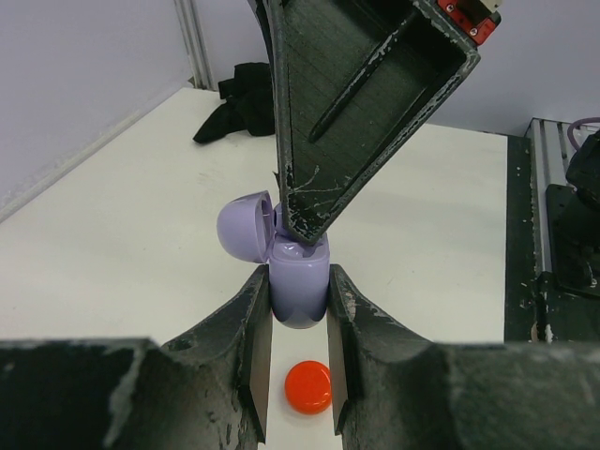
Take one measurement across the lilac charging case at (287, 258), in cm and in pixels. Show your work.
Real span ≈ 4.6 cm
Edge pixels: (241, 198), (326, 309)
Span in the image = √((326 - 241)² + (309 - 198)²) = 140 px
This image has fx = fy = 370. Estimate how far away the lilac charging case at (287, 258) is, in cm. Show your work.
Depth = focal length · real span / span in the image = 370 · 4.6 / 140 = 12.2 cm
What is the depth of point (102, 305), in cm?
43.6
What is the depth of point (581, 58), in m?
0.601
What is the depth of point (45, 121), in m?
0.581
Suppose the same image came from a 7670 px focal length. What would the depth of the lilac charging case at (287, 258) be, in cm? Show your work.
Depth = focal length · real span / span in the image = 7670 · 4.6 / 140 = 252.0 cm
